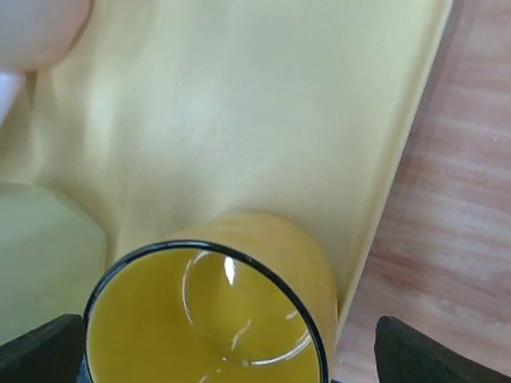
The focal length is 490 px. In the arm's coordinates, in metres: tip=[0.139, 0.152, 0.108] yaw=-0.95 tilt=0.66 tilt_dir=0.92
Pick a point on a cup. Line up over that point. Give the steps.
Cup: pixel (3, 20)
Spot straight below the gripper: (279, 258)
Offset right in the image ≈ -0.094 m
Offset up in the image ≈ 0.098 m
Image right, in the arm's axes = (cos(yaw), sin(yaw)) = (cos(-0.95), sin(-0.95)) = (0.582, -0.813)
Image up, in the arm's axes = (-sin(yaw), cos(yaw)) = (0.813, 0.582)
Move = offset right × image right + offset up × image up = -0.094 × (0.582, -0.813) + 0.098 × (0.813, 0.582) = (0.025, 0.133) m
Target = tip + move = (0.139, 0.152) + (0.025, 0.133) = (0.164, 0.285) m
Distance to move = √(0.025² + 0.133²) = 0.135 m
Lined up already (within 0.02 m)? 0.135 ≥ 0.02, so no
